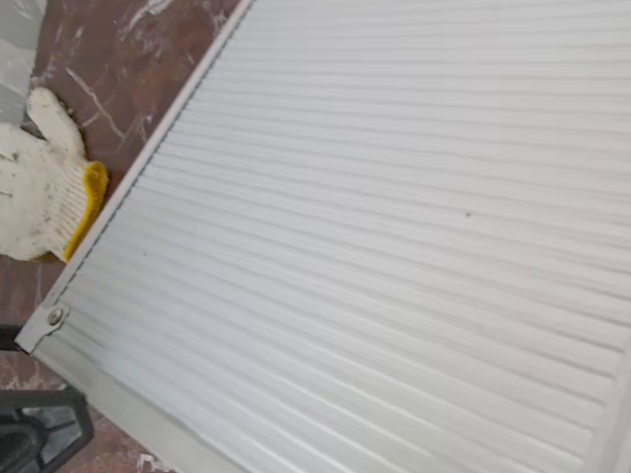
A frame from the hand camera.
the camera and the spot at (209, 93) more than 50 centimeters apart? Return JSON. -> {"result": false}
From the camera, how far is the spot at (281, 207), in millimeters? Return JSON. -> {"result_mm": 181}
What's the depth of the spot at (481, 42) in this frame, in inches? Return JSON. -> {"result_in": 6}
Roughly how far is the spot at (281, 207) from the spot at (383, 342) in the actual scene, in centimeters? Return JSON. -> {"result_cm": 6}
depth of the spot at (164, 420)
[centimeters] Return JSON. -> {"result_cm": 17}
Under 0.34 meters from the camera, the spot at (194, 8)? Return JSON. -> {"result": false}
